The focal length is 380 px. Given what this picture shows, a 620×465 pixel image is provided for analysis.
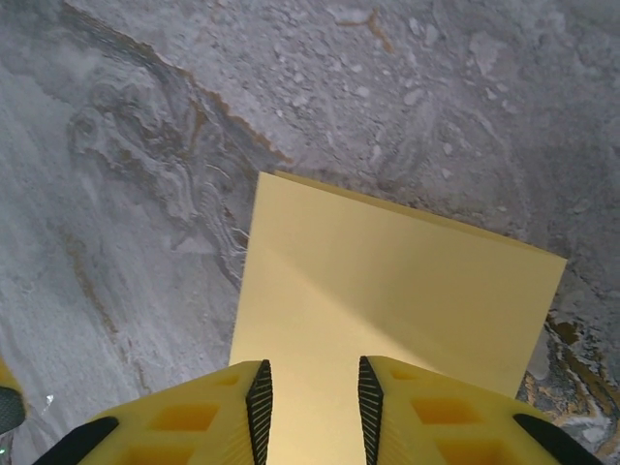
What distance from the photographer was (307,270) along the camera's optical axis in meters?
0.12

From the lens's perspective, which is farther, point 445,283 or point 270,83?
point 270,83

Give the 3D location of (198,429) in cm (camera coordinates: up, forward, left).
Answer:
(-3.7, 7.1, 2.1)

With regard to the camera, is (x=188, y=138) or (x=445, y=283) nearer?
(x=445, y=283)

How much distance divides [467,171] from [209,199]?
0.321 ft

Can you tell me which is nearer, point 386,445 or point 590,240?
point 386,445

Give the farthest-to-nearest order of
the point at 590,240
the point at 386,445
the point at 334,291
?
the point at 334,291 → the point at 590,240 → the point at 386,445

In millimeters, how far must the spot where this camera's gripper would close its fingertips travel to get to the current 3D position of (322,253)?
40

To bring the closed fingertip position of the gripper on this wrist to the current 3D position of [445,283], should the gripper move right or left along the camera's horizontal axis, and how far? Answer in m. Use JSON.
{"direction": "right", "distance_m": 0.035}

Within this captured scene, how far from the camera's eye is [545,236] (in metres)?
0.10

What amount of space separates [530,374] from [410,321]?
34 millimetres

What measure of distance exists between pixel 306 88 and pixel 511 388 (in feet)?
0.35

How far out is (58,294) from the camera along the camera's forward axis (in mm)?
224

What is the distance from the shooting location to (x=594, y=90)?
88 mm

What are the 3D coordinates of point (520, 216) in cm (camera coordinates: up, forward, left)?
(0.4, 9.8, -5.5)

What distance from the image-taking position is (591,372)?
0.09 m

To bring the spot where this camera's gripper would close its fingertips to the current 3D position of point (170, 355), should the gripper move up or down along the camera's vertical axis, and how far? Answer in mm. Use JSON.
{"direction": "down", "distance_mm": 22}

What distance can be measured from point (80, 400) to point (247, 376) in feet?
0.66

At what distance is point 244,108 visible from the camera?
14.0 cm

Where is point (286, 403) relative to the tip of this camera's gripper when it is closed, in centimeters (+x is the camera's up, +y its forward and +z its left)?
(-2.6, 4.2, 1.0)

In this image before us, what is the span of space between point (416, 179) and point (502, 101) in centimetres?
3.0

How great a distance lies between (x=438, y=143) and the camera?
10.7 centimetres

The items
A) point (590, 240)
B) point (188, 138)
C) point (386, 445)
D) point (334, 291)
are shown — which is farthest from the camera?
point (188, 138)

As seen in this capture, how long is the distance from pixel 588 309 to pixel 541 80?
0.06 meters

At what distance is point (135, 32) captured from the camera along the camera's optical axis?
0.548 ft

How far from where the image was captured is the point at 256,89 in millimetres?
137

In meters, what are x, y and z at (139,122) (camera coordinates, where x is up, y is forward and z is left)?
(0.050, 0.171, 0.079)
